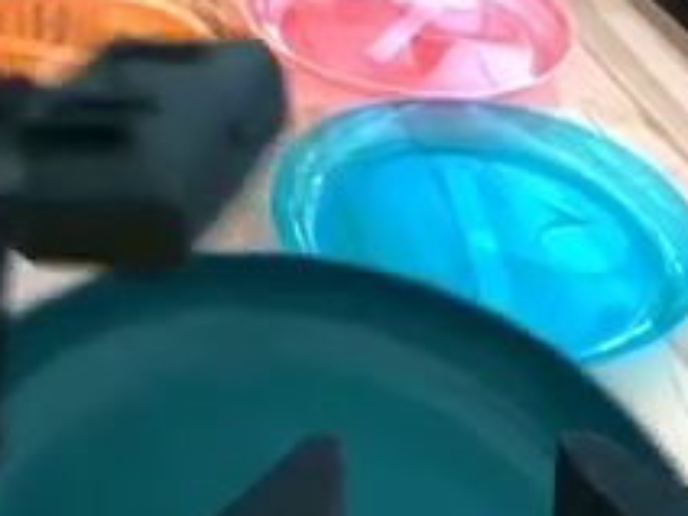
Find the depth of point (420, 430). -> Depth: 0.297 meters.
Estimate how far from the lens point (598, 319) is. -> It's roughly 0.359 meters from the lens.
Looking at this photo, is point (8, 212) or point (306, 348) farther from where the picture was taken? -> That would be point (306, 348).
